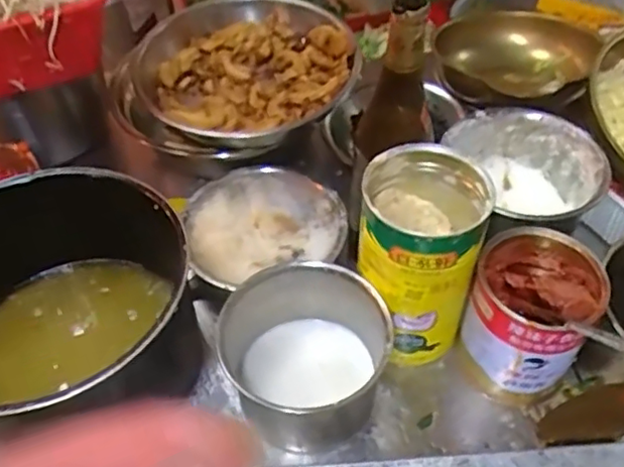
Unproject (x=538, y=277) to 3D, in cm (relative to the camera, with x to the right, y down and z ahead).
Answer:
(19.3, 3.8, 53.6)

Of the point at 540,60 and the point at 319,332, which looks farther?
the point at 540,60

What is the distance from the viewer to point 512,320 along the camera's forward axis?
0.48 metres

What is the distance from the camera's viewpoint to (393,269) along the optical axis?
49.7cm

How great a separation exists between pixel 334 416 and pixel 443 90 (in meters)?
0.42

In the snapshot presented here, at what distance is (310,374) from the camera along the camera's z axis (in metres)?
0.57

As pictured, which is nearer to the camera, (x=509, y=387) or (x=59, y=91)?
(x=509, y=387)

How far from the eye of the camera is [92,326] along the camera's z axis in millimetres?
612

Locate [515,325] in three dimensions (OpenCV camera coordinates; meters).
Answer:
(0.157, 0.071, 0.484)

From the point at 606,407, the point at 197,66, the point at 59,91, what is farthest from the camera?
the point at 197,66

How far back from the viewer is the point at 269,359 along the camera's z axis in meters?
0.57

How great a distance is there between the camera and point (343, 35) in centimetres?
70.9

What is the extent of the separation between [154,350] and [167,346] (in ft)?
0.04

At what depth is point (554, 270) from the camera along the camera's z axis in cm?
53.9

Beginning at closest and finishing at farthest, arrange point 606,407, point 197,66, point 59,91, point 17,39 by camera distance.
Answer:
point 606,407, point 17,39, point 59,91, point 197,66

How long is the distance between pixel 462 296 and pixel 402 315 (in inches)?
2.14

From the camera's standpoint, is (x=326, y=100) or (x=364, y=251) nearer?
(x=364, y=251)

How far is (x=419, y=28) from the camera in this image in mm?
459

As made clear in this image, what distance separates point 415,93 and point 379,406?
27.4 cm

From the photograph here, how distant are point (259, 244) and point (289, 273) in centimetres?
10.7

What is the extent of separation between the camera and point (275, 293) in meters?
0.56

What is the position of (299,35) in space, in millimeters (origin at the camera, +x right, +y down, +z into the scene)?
(-15, -238, 756)

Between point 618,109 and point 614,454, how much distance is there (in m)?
0.35
